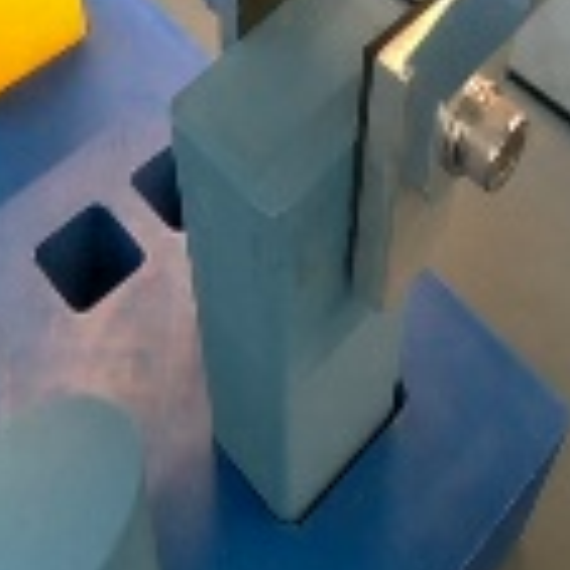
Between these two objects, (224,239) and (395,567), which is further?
(395,567)

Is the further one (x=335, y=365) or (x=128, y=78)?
(x=128, y=78)

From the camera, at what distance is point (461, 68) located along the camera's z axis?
110 millimetres

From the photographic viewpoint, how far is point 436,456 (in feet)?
0.600

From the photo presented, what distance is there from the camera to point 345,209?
0.444ft

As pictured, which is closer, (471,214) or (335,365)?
(335,365)

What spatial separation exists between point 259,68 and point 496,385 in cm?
9.4

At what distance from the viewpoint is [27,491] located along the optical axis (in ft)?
0.384

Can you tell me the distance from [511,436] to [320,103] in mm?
88

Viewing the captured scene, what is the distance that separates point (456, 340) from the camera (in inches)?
7.93

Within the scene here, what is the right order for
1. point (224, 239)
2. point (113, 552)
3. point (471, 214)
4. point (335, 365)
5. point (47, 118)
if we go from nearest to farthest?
1. point (113, 552)
2. point (224, 239)
3. point (335, 365)
4. point (47, 118)
5. point (471, 214)

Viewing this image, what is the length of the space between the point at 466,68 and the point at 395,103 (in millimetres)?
12

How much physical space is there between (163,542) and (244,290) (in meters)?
0.054

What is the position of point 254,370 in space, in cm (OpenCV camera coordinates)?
(-0.6, 1.2, 15.0)

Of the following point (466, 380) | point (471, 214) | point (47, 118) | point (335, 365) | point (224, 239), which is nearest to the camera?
point (224, 239)

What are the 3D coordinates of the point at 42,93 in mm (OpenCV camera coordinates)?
(-73, -43, 241)

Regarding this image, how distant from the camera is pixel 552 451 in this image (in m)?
0.186

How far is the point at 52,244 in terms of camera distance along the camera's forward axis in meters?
0.214

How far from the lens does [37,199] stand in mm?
219

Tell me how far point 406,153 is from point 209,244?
1.50 inches

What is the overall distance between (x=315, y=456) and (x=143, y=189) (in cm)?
9.3

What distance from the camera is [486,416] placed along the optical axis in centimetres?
19.0

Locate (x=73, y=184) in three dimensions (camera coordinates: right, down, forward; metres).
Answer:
(-0.059, -0.021, 0.222)
